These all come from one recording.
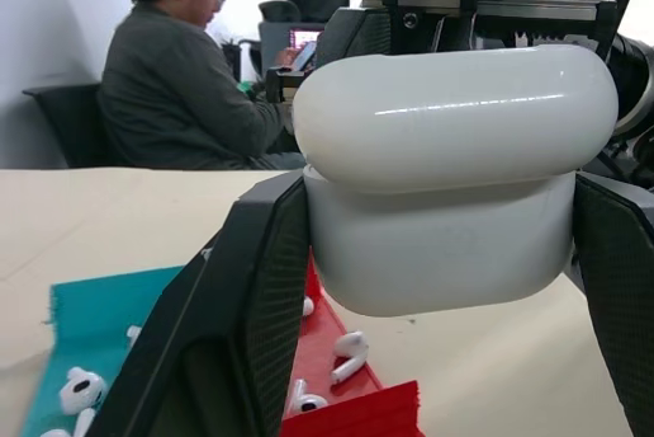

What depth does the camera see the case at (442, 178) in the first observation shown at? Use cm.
8.1
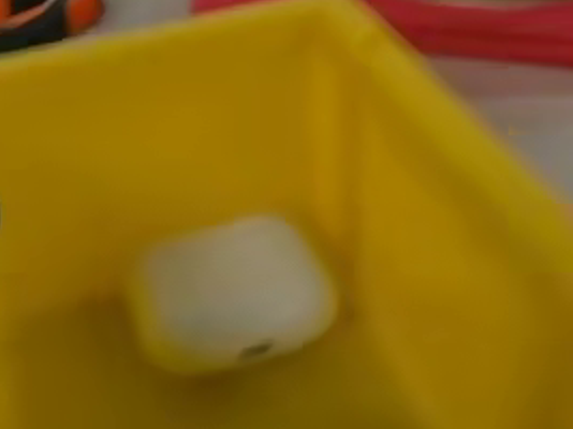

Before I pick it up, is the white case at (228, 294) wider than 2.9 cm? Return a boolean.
true
